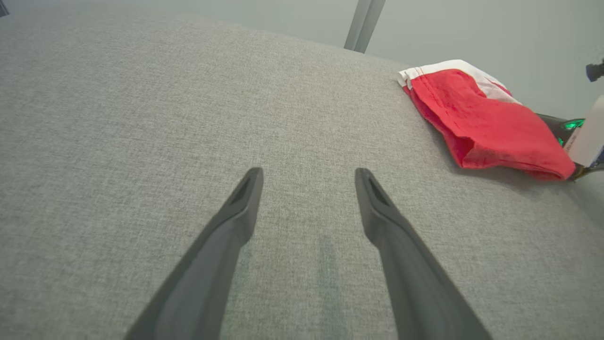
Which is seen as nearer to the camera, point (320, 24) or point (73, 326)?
point (73, 326)

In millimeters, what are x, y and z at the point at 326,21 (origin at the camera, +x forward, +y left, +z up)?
(609, -65, 389)

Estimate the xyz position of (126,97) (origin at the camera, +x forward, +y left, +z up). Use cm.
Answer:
(16.9, 13.4, 5.2)

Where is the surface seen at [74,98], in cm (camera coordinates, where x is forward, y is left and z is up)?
(15.8, 16.7, 4.9)

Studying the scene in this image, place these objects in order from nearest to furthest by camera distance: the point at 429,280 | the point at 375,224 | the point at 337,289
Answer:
1. the point at 429,280
2. the point at 375,224
3. the point at 337,289

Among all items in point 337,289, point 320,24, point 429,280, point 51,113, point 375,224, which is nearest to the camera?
point 429,280

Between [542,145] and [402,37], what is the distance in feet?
1.859

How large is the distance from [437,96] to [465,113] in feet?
0.112

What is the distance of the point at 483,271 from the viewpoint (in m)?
0.142

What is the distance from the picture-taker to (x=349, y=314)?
0.374 feet

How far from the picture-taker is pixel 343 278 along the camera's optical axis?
4.86 inches

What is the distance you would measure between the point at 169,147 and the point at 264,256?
94mm

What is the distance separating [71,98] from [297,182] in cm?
17.6

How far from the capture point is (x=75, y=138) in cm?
13.8

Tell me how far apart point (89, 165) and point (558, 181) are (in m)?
0.400

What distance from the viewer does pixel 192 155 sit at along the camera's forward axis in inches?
5.84

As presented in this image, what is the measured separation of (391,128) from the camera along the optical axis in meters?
0.215

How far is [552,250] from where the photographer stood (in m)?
0.164

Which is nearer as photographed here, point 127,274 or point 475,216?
point 127,274

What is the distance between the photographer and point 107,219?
115 mm

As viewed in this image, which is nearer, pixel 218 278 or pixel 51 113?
pixel 218 278

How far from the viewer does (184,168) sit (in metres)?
0.141

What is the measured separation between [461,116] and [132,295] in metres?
0.270
